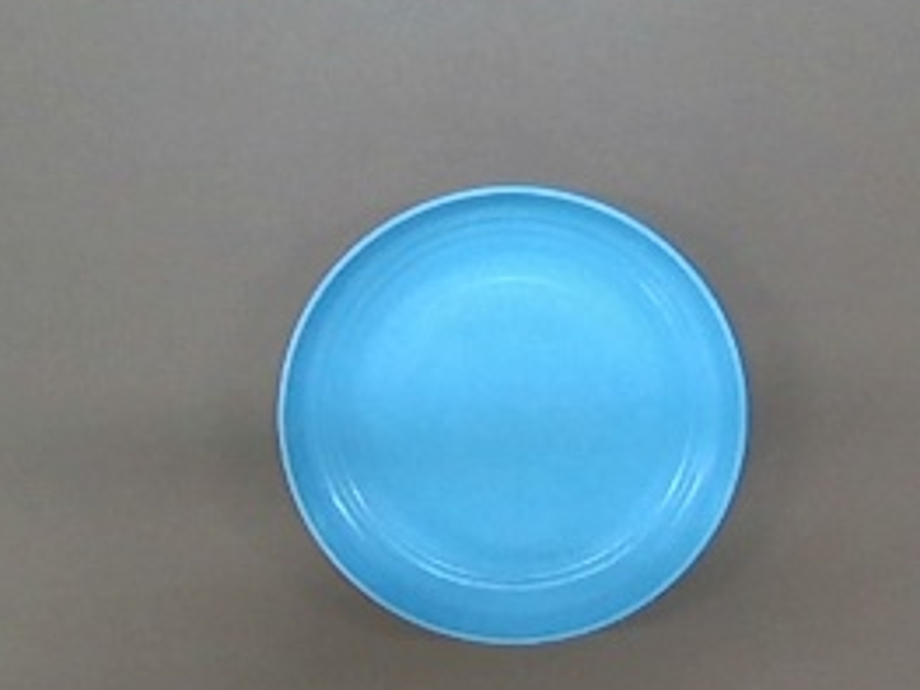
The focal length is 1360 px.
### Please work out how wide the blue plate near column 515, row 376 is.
19.7 cm

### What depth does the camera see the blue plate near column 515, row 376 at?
58.9 cm

